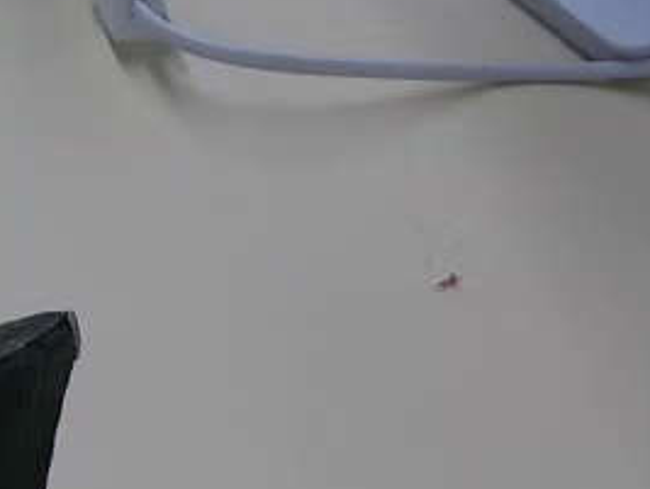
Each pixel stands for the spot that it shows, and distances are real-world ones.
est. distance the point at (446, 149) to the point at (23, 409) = 7.6 in
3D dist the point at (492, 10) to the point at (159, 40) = 4.3 in
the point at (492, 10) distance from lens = 12.0 in
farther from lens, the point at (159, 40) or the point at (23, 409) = the point at (159, 40)
